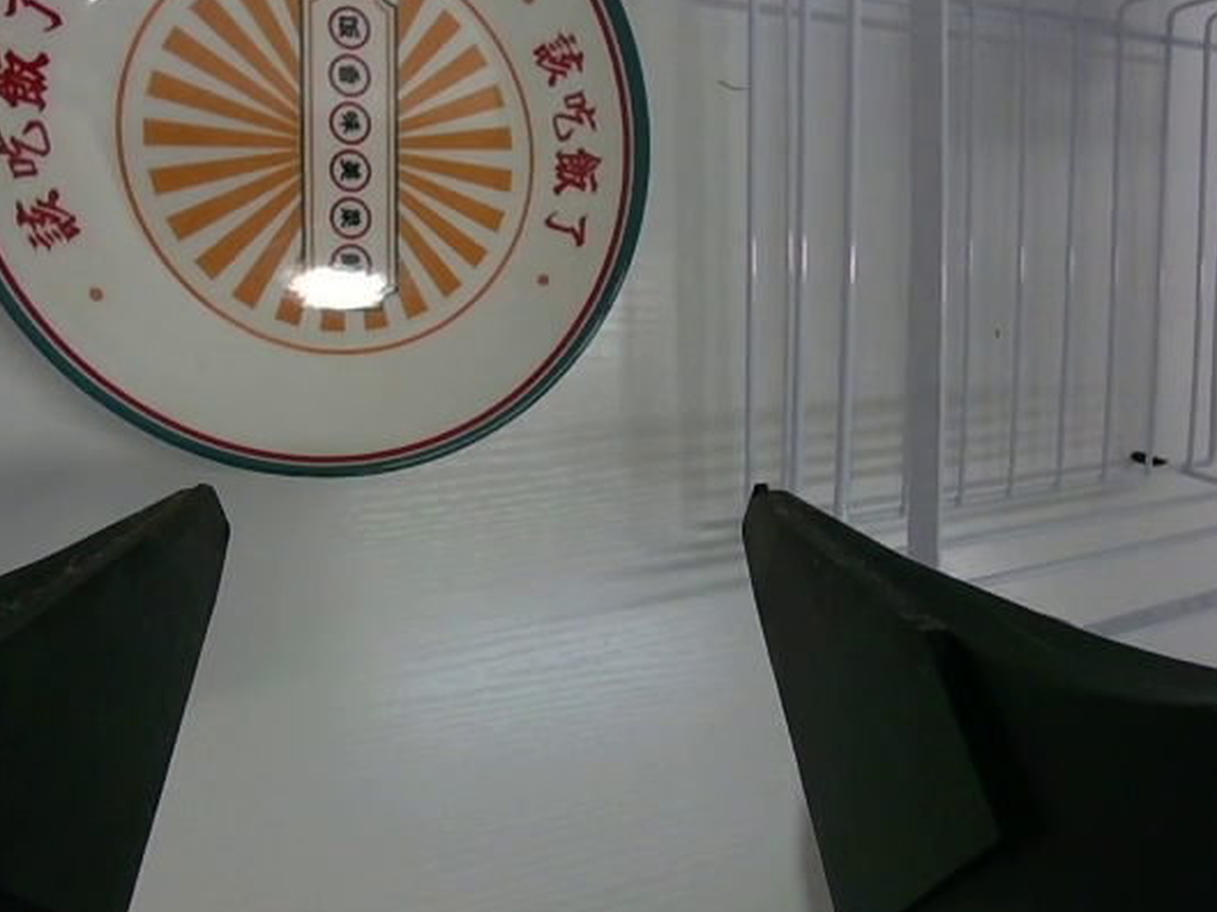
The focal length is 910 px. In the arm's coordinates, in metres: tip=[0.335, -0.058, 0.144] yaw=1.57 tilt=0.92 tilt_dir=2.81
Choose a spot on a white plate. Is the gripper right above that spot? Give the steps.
White plate: pixel (289, 123)
Where the gripper would land: (330, 454)
Gap right in the picture ~ -0.009 m
Gap up in the picture ~ 0.097 m
Picture right, in the arm's axes = (cos(yaw), sin(yaw)) = (cos(1.57), sin(1.57)) = (0.001, 1.000)
Picture up, in the arm's axes = (-sin(yaw), cos(yaw)) = (-1.000, 0.001)
Move = gap right * picture right + gap up * picture up = -0.009 * (0.001, 1.000) + 0.097 * (-1.000, 0.001) = (-0.097, -0.009) m
New position = tip + move = (0.335, -0.058) + (-0.097, -0.009) = (0.238, -0.067) m
Distance to move = sqrt((-0.097)**2 + (-0.009)**2) = 0.097 m
Lined up (within 0.02 m)? 0.097 >= 0.02, so no
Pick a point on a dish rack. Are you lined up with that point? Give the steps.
Dish rack: pixel (996, 26)
Where the gripper would land: (330, 454)
Gap right in the picture ~ 0.287 m
Gap up in the picture ~ 0.171 m
Picture right, in the arm's axes = (cos(yaw), sin(yaw)) = (cos(1.57), sin(1.57)) = (0.001, 1.000)
Picture up, in the arm's axes = (-sin(yaw), cos(yaw)) = (-1.000, 0.001)
Move = gap right * picture right + gap up * picture up = 0.287 * (0.001, 1.000) + 0.171 * (-1.000, 0.001) = (-0.171, 0.287) m
New position = tip + move = (0.335, -0.058) + (-0.171, 0.287) = (0.164, 0.229) m
Distance to move = sqrt((-0.171)**2 + 0.287**2) = 0.334 m
Lined up (within 0.02 m)? 0.334 >= 0.02, so no
